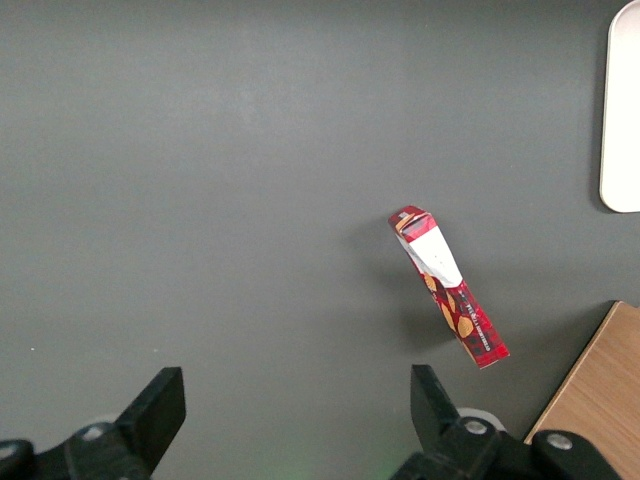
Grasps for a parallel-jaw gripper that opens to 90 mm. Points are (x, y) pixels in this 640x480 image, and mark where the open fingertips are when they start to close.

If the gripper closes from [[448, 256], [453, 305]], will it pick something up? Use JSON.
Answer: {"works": false, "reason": "too_narrow"}

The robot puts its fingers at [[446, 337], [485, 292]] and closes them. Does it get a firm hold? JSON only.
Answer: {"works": true}

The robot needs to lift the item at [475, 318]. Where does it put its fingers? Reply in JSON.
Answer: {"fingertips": [[427, 297], [479, 274]]}

